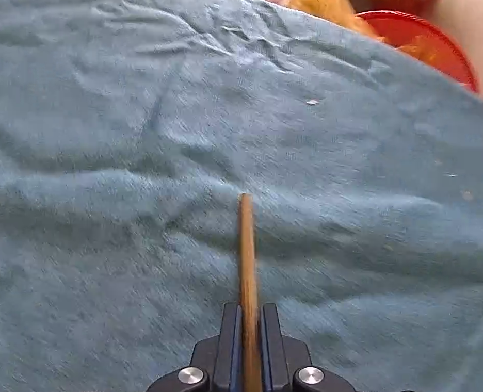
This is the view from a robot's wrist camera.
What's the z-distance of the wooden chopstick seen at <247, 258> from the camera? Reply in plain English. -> Roughly 13.5 centimetres.
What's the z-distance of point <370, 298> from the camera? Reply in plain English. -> Roughly 14.2 centimetres.
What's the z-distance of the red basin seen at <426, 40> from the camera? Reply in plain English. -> Roughly 52.9 centimetres.
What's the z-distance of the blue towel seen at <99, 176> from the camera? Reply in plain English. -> Roughly 14.7 centimetres.
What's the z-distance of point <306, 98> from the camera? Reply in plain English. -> Roughly 19.5 centimetres.
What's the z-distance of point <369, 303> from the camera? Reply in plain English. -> Roughly 14.1 centimetres.
